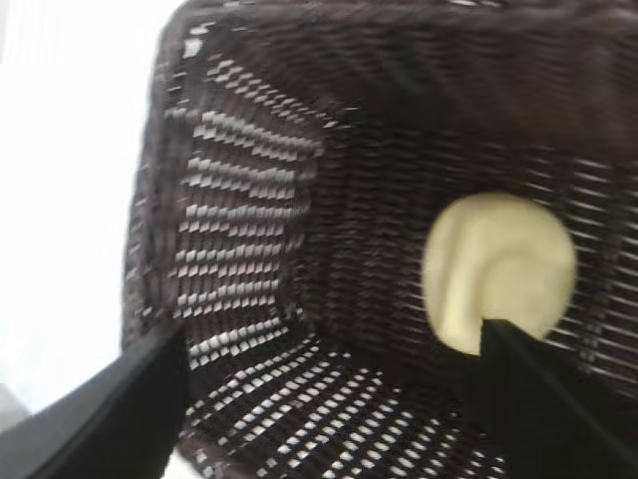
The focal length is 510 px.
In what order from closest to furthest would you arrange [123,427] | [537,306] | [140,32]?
1. [123,427]
2. [537,306]
3. [140,32]

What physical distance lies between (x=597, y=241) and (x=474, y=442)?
0.10 m

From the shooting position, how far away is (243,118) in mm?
251

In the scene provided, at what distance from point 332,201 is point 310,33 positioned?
0.11 m

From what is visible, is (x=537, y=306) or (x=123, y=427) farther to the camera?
(x=537, y=306)

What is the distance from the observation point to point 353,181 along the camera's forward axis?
10.85 inches

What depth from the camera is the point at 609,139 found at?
0.19 m

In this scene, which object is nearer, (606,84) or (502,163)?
(606,84)

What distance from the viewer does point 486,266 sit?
0.672ft

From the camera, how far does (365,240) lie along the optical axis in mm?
269

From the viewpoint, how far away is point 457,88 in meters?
0.19

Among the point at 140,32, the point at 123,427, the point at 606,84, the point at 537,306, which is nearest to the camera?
the point at 123,427

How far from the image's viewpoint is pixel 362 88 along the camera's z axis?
0.23m

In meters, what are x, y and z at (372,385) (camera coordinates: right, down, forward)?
(0.024, 0.076, 0.248)

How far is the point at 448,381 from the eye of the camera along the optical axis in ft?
0.79

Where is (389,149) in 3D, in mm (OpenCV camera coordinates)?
(35, -41, 265)

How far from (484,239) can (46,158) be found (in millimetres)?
437

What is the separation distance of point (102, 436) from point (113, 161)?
0.38 metres

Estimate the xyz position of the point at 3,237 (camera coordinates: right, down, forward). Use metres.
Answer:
(-0.323, 0.009, 0.523)

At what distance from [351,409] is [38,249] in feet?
1.25

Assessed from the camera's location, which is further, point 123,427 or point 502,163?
point 502,163

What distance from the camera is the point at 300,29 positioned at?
187mm

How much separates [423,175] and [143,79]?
0.875 ft
